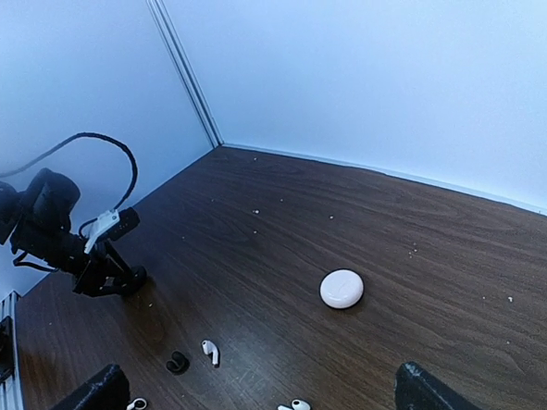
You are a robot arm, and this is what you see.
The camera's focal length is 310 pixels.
Input: Break down the path from the hand to the white earbud located at (301, 407) into its three gripper-frame parts. A rough figure will do.
Output: 0.04 m to the right, 0.17 m down and 0.10 m forward
Input: how far from the black earbud located at (177, 366) are the gripper tips right now
A rough figure will do.
Output: about 0.29 m
